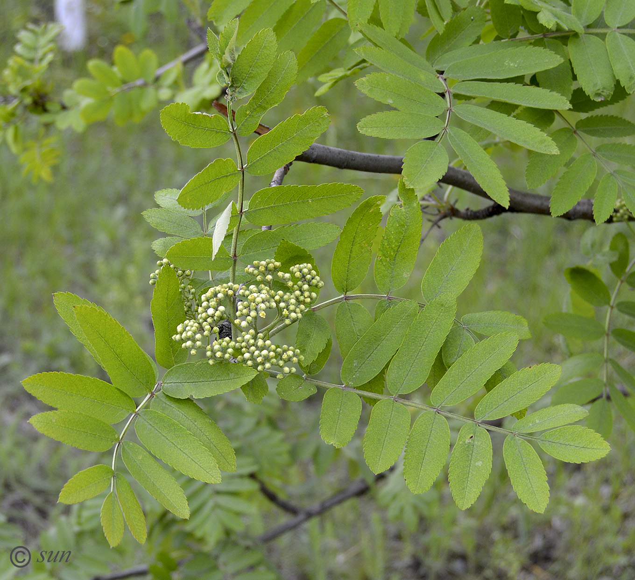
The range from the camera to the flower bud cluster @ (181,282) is 33 cm.
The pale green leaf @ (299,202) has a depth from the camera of 32 cm.
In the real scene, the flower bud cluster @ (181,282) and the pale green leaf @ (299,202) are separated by 6 cm, point to point.
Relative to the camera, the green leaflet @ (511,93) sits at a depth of 33 cm.
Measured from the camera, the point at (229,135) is 31 cm away.
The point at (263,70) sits 30 cm from the camera.
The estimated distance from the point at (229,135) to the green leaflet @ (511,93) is 11 cm.
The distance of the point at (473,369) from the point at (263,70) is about 14 cm.
